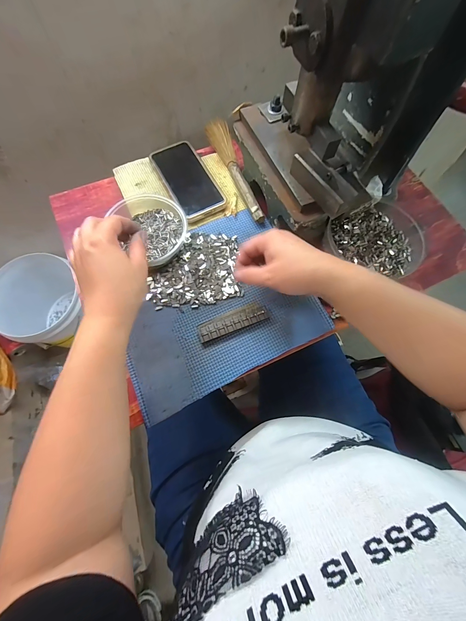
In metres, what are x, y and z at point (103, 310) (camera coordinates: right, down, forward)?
(-0.123, 0.000, 0.255)

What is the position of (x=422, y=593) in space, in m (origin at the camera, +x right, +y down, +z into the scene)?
(0.108, 0.161, 0.152)

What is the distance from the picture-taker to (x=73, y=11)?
0.41m

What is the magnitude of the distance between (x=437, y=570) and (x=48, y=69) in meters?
0.79

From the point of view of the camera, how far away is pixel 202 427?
1.515ft

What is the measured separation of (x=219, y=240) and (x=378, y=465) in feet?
1.08

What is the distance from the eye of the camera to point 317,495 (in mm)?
213

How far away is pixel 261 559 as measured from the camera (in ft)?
0.59

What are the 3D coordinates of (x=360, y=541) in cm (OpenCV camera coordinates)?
(8.6, 15.5, 18.0)

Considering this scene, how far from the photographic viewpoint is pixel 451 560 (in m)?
0.15

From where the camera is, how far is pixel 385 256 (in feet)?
1.32

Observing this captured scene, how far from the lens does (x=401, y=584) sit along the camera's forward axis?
158 mm

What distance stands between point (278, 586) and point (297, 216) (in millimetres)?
357

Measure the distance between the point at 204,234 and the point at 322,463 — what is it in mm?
332

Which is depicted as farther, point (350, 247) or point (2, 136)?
point (2, 136)

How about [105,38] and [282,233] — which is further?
[105,38]

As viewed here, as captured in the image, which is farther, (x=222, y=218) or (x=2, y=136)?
(x=2, y=136)

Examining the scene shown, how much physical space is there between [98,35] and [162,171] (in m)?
0.24

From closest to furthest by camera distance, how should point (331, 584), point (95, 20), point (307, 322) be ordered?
point (331, 584) < point (307, 322) < point (95, 20)

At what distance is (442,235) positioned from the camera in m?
0.44

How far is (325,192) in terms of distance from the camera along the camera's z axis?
323mm

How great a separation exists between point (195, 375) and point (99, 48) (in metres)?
0.57

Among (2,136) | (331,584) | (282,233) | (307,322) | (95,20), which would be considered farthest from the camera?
(2,136)
